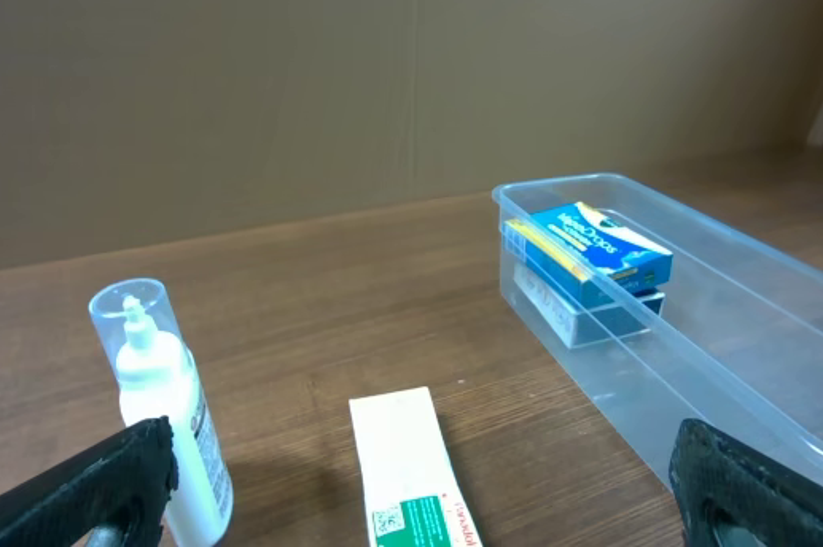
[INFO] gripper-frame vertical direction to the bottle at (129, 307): down
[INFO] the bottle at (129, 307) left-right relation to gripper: left
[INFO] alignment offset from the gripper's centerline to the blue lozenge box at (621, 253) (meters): 0.142 right, then 0.088 down
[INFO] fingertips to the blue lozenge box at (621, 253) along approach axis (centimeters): 27.2
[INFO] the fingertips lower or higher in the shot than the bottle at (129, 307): lower
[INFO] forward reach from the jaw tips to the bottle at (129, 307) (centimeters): 10.9
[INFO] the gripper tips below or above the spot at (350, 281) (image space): below
